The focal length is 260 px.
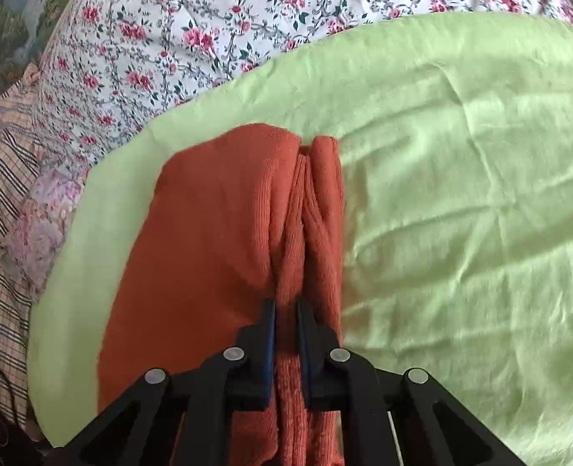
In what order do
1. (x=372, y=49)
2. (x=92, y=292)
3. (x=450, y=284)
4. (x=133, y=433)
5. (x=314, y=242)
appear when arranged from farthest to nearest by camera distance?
(x=92, y=292)
(x=372, y=49)
(x=314, y=242)
(x=450, y=284)
(x=133, y=433)

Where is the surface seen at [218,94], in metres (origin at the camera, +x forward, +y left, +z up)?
(0.330, 0.100, 0.205)

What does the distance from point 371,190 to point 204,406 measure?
0.466ft

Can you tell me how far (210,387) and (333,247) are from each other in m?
0.091

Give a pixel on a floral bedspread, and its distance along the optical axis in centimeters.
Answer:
(212, 28), 26.2 centimeters

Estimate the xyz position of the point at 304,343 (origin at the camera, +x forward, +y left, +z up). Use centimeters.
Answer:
(8.6, -0.6, -4.0)

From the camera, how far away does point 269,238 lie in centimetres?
13.1

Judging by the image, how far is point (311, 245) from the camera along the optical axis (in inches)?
5.01

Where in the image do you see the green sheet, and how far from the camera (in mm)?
(473, 174), 119 mm

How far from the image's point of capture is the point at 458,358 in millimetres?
78

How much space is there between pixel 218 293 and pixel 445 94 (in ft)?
0.723

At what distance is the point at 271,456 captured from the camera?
0.250ft

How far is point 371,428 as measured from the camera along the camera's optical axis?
46 mm

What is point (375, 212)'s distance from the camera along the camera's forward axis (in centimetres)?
14.3

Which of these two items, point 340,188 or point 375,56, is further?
point 375,56

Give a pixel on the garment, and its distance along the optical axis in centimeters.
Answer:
(212, 232), 15.2 centimeters

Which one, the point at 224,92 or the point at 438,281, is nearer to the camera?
the point at 438,281

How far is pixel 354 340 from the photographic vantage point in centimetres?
11.0

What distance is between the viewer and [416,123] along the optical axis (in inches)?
6.19

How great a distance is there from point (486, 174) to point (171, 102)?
0.445 metres
